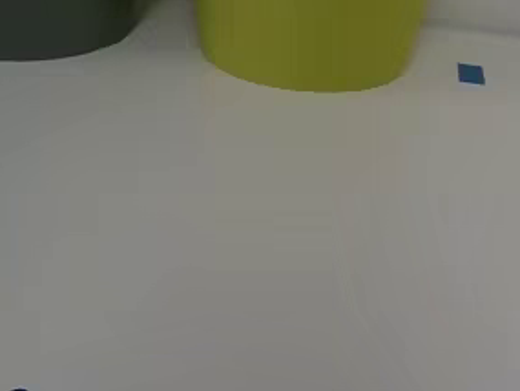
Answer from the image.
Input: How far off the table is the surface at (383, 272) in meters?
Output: Approx. 0.000 m.
